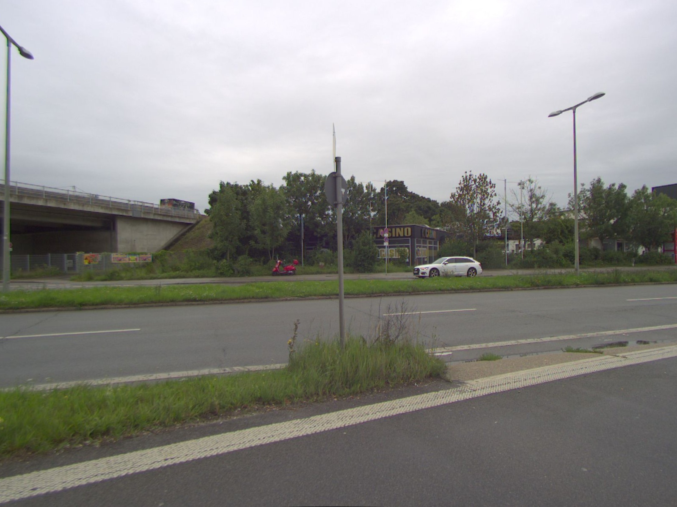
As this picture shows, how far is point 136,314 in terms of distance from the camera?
1057 centimetres

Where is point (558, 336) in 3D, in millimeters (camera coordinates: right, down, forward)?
(4155, 1518, 7886)

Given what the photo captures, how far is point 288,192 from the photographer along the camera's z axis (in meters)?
41.0

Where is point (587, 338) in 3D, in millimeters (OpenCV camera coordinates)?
(4549, 1496, 7630)

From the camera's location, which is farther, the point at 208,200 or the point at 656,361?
the point at 208,200

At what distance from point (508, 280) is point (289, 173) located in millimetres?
29982

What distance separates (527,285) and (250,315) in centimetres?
1206

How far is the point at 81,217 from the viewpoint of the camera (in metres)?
46.3

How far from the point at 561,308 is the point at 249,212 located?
30.8m

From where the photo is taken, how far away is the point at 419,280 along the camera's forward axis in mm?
16416

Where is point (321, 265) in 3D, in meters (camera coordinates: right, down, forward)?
(-1.41, 0.90, 34.05)

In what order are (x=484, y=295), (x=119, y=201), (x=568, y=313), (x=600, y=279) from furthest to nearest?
1. (x=119, y=201)
2. (x=600, y=279)
3. (x=484, y=295)
4. (x=568, y=313)

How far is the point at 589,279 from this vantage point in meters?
18.8

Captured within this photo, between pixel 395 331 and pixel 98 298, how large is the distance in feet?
34.1

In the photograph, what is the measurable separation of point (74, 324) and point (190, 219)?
49.8m

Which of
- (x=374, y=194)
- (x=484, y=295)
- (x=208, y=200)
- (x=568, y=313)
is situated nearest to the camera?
(x=568, y=313)

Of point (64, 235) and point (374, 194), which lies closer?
point (374, 194)

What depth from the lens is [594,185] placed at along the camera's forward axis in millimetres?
44771

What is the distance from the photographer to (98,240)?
48.4m

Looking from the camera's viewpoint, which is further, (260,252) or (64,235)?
(64,235)

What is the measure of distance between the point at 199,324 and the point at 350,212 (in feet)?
105

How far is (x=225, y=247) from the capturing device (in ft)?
104

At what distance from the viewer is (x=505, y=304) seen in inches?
471
